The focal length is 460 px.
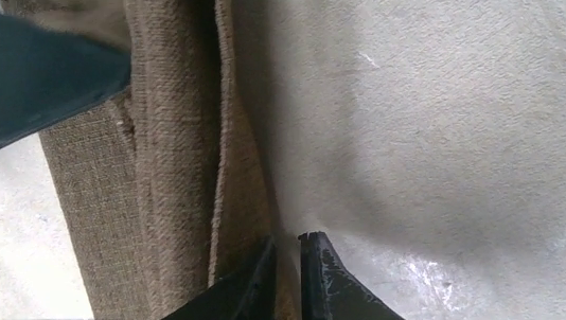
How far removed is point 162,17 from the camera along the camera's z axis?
13.1 centimetres

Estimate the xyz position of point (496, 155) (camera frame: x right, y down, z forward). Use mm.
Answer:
(61, -1, 126)

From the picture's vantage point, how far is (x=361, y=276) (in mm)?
156

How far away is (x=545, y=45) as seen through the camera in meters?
0.113

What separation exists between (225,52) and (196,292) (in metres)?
0.073

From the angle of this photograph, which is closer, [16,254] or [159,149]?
[159,149]

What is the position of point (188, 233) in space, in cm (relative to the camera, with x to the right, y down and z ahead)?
(-2.8, 2.2, 14.0)

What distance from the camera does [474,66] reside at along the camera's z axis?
0.122m

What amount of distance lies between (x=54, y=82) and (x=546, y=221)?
15.5 cm

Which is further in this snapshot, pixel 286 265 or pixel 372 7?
pixel 286 265

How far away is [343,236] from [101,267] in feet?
0.349

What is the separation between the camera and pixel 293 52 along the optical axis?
0.145 m

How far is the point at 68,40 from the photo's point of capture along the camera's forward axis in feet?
0.492

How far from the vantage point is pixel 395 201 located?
5.63 inches

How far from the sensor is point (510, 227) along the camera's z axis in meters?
0.129

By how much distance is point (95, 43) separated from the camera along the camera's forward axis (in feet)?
0.495

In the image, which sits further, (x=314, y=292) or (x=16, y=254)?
(x=16, y=254)

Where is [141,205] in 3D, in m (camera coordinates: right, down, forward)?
(-0.046, 0.015, 0.154)

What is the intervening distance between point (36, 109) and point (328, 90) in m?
0.091

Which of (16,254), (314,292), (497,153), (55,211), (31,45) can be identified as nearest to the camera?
(314,292)

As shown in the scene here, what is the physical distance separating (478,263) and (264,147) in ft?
0.261

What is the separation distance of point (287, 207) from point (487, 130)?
7.1 centimetres

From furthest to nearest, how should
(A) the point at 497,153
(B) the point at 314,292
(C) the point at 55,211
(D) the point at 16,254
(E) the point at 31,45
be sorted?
(D) the point at 16,254, (C) the point at 55,211, (E) the point at 31,45, (A) the point at 497,153, (B) the point at 314,292
